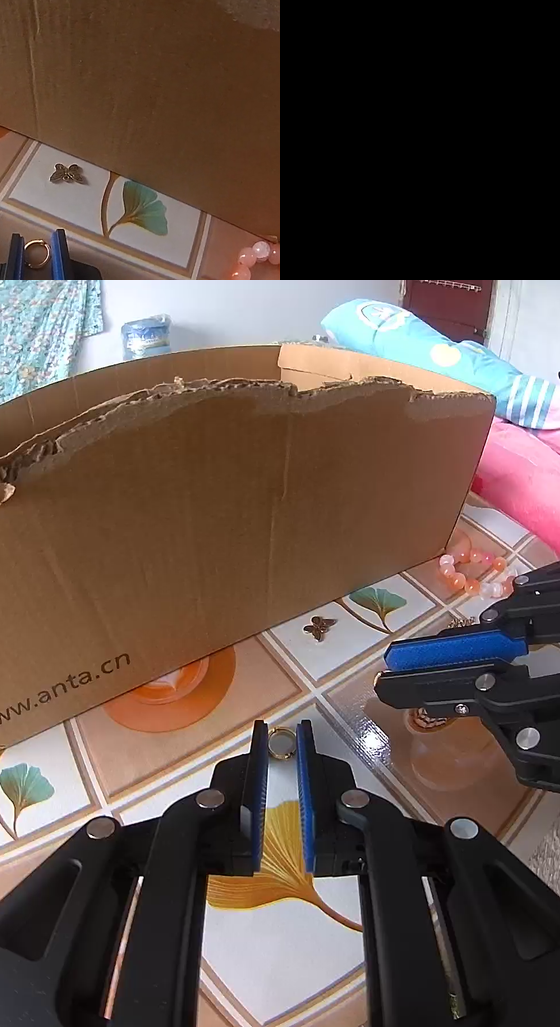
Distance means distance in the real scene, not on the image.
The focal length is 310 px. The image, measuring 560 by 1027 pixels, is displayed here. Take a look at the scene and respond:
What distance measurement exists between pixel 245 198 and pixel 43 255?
0.301 feet

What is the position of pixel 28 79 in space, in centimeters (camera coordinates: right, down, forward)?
(-4.5, -2.6, 12.2)

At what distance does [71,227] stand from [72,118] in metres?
0.048

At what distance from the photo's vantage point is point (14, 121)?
0.148 metres

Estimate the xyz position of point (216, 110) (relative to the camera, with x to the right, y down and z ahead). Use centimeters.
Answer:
(2.7, -1.0, 10.5)

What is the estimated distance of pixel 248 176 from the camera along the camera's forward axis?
12.2cm

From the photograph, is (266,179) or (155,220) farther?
(155,220)

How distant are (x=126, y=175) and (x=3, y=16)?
91 millimetres

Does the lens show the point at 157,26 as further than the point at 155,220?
No

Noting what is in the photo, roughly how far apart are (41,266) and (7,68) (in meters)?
0.085

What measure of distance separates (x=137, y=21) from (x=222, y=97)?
0.036 meters

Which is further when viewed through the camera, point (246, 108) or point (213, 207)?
point (213, 207)

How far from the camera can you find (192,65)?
0.095 meters

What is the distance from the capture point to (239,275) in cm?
12.7

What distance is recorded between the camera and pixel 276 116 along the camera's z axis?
97mm

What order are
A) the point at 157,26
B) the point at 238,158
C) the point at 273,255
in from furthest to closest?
the point at 273,255, the point at 238,158, the point at 157,26

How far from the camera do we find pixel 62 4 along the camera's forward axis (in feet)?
0.298

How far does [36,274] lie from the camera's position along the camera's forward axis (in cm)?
11.3

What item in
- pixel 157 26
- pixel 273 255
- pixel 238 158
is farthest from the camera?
pixel 273 255

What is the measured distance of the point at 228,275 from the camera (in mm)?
133

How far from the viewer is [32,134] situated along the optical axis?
0.151m

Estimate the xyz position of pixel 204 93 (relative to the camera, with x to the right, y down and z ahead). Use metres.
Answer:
(0.022, -0.015, 0.101)

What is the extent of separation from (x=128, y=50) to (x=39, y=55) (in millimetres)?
36
